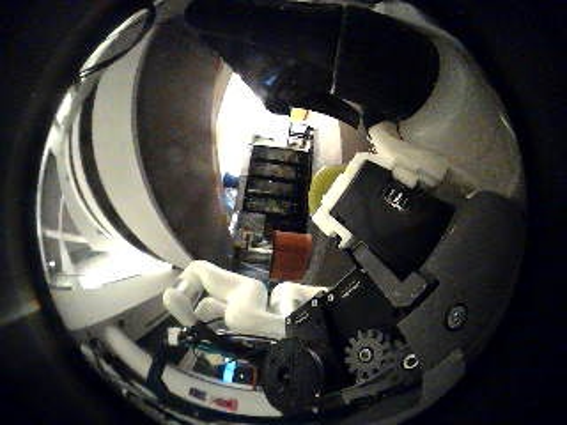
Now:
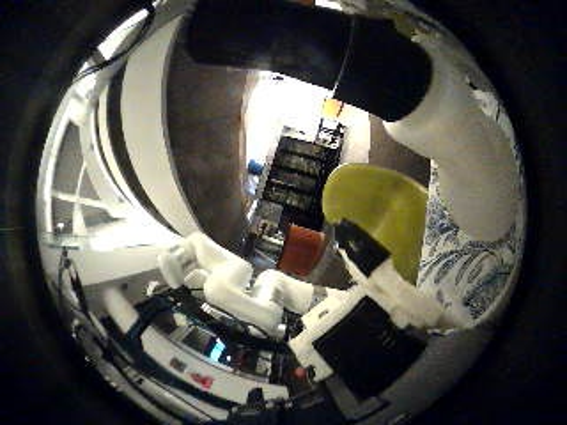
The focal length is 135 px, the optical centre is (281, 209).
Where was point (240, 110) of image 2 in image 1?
[210, 124]
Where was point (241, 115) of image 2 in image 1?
[212, 130]
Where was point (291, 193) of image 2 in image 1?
[270, 201]
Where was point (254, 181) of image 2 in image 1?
[231, 194]
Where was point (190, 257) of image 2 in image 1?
[196, 288]
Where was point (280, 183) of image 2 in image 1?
[259, 192]
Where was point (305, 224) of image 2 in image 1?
[288, 228]
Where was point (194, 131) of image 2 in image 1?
[166, 150]
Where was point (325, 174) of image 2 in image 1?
[301, 177]
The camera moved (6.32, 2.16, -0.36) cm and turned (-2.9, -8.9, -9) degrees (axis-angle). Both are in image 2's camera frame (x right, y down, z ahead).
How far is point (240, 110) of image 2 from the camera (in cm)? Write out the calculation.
Same point in image 1: (210, 124)
Lens distortion: too large to triangulate
Depth by eye ≈ 210.4 cm
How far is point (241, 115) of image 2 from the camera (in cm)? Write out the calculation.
Same point in image 1: (212, 130)
Lens distortion: too large to triangulate
Depth by eye ≈ 224.4 cm
